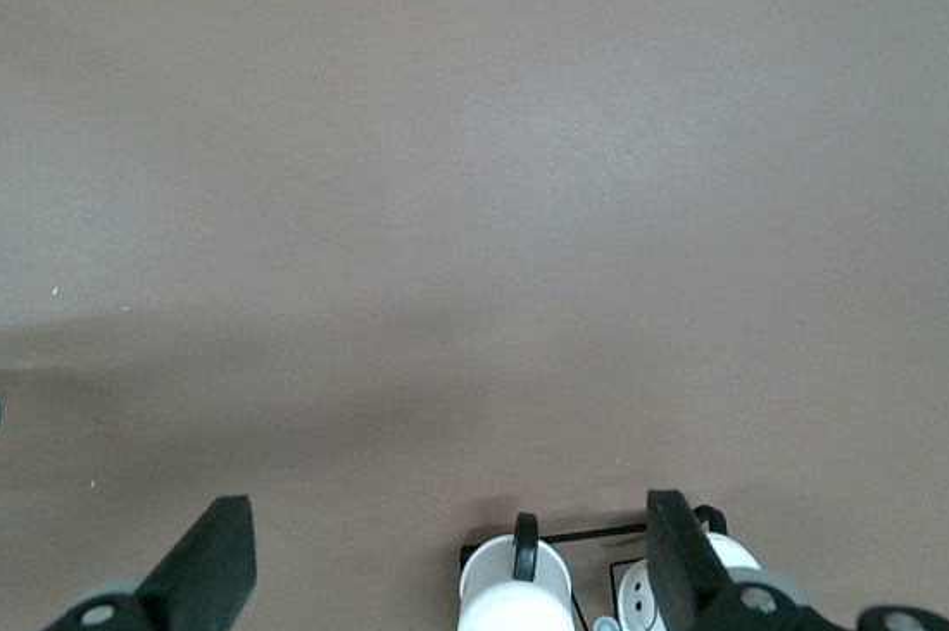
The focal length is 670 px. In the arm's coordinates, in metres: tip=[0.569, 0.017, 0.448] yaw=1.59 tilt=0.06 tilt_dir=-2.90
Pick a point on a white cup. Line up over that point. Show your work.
White cup: pixel (516, 628)
Going straight down, the gripper lands at: (487, 300)
Offset right in the image ≈ 0.020 m
Offset up in the image ≈ -0.218 m
Image right, in the arm's axes = (cos(yaw), sin(yaw)) = (cos(1.59), sin(1.59)) = (-0.019, 1.000)
Image up, in the arm's axes = (-sin(yaw), cos(yaw)) = (-1.000, -0.019)
Move = offset right × image right + offset up × image up = 0.020 × (-0.019, 1.000) + (-0.218) × (-1.000, -0.019) = (0.218, 0.024) m
Goal = tip + move = (0.569, 0.017) + (0.218, 0.024) = (0.787, 0.041) m
Length of the move = √(0.218² + 0.024²) = 0.219 m
Lined up already (within 0.02 m)? 0.219 ≥ 0.02, so no
